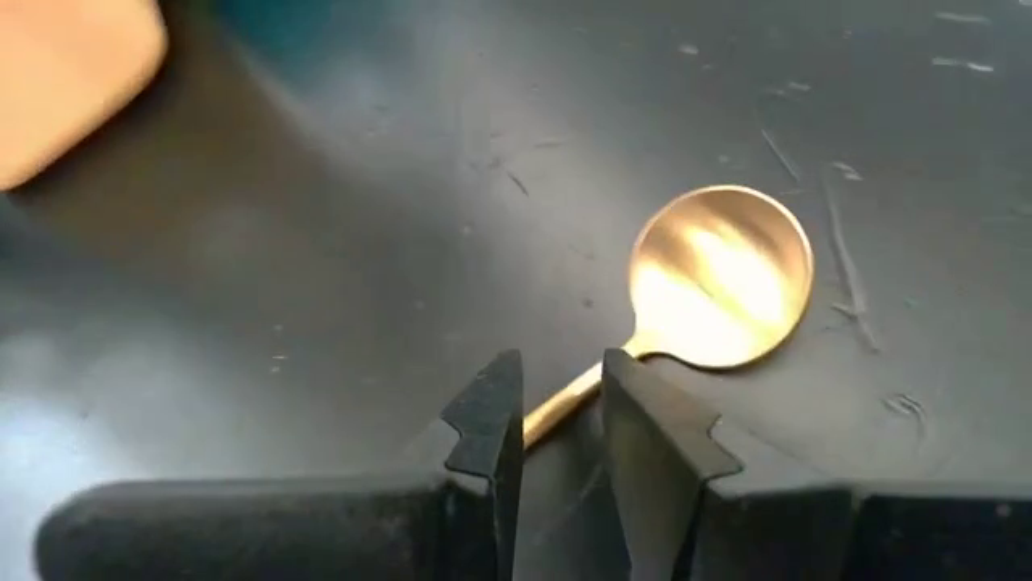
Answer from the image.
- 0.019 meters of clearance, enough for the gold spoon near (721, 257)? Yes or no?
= No.
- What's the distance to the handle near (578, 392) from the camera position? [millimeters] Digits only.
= 127
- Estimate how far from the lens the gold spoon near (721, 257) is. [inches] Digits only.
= 4.8
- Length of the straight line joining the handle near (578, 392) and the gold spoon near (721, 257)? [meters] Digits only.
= 0.046
